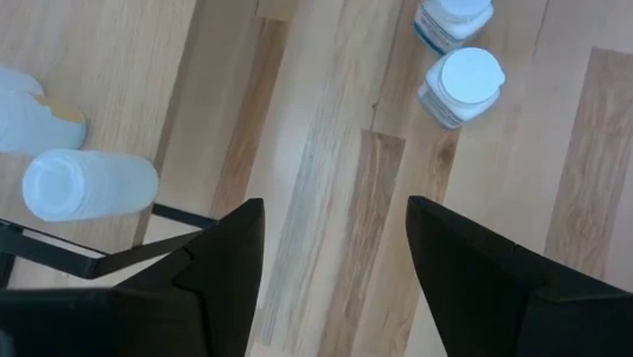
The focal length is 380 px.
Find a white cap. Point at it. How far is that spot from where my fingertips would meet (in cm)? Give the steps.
Where the fingertips would meet: pixel (335, 215), depth ≈ 11.0 cm
White cap: pixel (473, 75), depth ≈ 26.1 cm
Ahead = object depth - fingertip depth = 26.1 - 11.0 = 15.1 cm
Right of the fingertips ≈ 10.9 cm
Down from the fingertips ≈ -6.9 cm
Distance = sqrt(ahead^2 + right^2 + down^2) = sqrt(15.1^2 + 10.9^2 + (-6.9)^2) = 19.9 cm
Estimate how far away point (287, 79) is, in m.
0.369
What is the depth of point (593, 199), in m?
0.316
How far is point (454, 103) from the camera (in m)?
0.268
